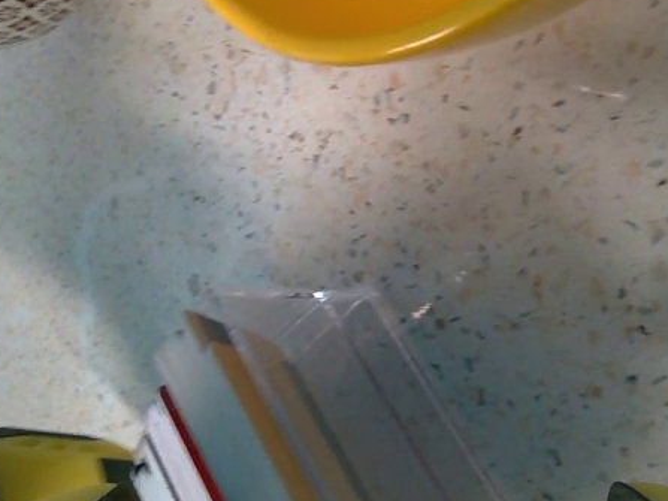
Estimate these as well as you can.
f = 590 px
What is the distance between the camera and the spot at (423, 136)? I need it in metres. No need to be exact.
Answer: Around 0.15 m.
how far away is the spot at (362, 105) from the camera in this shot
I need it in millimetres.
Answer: Around 158 mm.
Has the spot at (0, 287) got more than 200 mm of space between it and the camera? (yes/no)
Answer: Yes.
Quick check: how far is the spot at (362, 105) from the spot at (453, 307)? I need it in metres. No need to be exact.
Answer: About 0.06 m.
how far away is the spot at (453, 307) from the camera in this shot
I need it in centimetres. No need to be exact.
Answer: Approximately 15 cm.
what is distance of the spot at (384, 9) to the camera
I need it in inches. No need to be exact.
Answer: Around 4 in.
